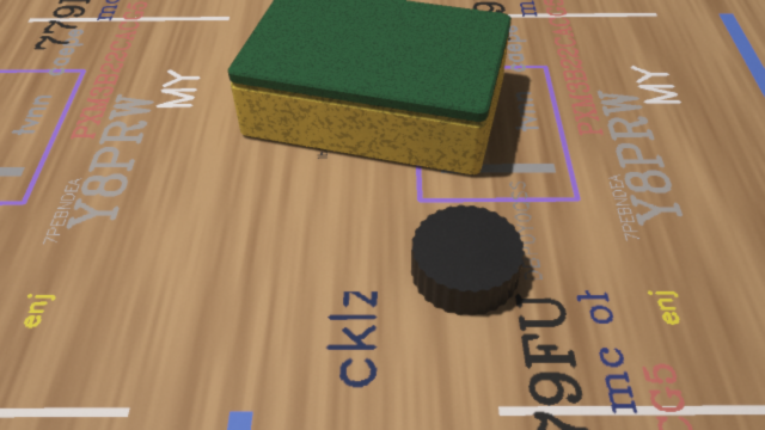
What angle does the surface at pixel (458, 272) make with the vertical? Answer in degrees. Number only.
90
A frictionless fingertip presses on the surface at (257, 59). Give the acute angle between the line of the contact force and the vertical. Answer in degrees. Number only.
0
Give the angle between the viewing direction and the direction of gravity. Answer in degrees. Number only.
42
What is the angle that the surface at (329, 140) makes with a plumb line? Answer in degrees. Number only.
0
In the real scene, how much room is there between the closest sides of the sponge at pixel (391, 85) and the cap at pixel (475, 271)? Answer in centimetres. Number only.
2.8
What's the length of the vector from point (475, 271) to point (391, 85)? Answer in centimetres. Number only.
8.1
